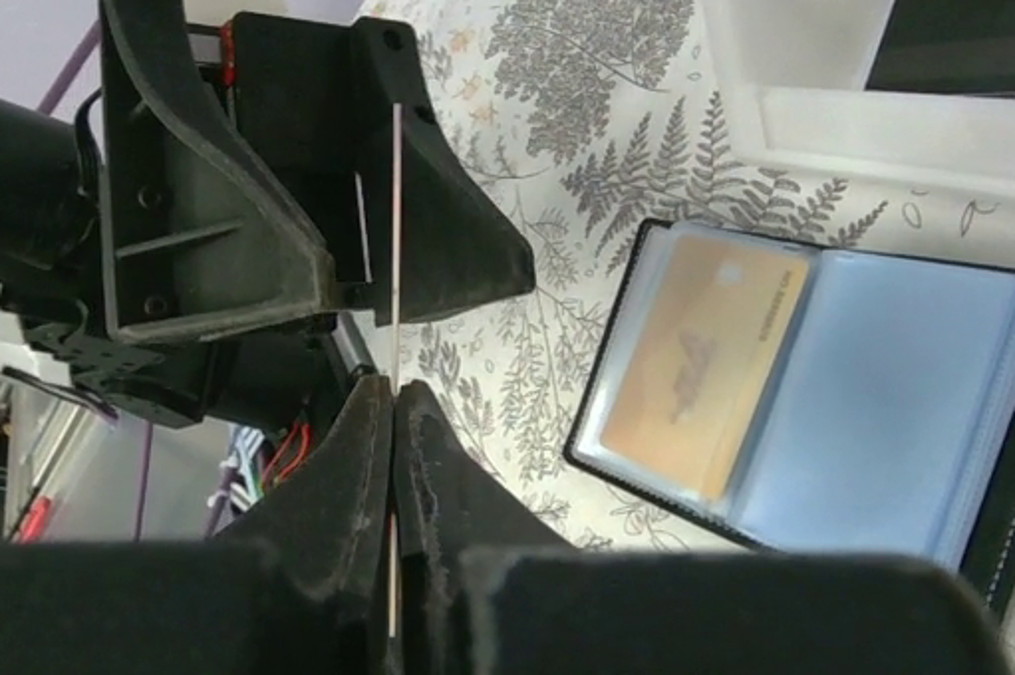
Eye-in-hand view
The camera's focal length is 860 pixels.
length (the gold-orange credit card) (inches) = 3.4
farther target (the card holder located at (986, 479), the gold-orange credit card) = gold-orange credit card
